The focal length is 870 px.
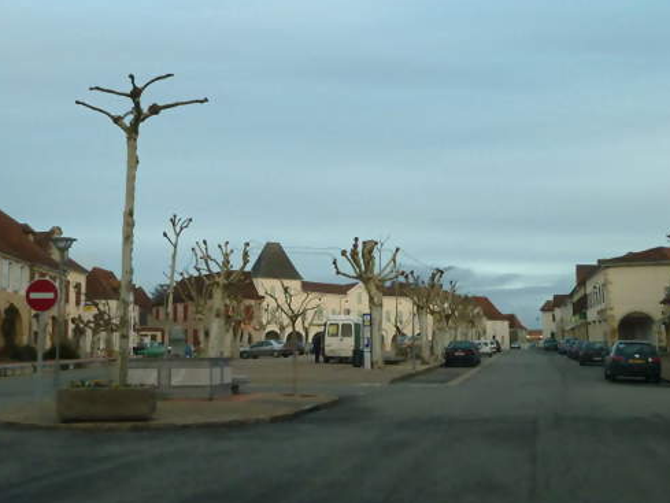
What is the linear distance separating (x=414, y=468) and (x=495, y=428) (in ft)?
16.4

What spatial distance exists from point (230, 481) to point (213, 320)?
24870mm

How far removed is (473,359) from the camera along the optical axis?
161 feet

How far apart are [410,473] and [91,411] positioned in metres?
6.52

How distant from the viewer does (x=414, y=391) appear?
25433 millimetres

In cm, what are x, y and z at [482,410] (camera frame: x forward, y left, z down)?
(1840, -312, 335)

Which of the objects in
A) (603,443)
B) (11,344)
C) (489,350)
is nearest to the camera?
(603,443)

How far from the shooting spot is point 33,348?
1909 inches

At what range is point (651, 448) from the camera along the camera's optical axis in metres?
12.0

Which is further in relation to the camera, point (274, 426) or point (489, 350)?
point (489, 350)

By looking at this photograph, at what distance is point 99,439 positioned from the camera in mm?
12529

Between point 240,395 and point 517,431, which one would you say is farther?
point 240,395

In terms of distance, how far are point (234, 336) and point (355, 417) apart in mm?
51748

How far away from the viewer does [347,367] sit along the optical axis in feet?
141

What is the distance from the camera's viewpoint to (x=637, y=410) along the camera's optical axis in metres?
18.5

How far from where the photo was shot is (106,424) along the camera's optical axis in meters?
13.8

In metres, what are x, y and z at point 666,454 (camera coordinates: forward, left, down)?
(11.45, -4.34, 2.65)

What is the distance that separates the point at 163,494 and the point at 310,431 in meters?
6.04

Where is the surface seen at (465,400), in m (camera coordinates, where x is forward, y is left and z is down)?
(21.30, -3.17, 3.64)

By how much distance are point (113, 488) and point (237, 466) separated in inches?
73.2

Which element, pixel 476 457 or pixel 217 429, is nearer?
pixel 476 457

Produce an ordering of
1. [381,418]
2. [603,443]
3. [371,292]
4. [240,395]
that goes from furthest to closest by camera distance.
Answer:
[371,292]
[240,395]
[381,418]
[603,443]

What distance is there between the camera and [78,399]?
549 inches
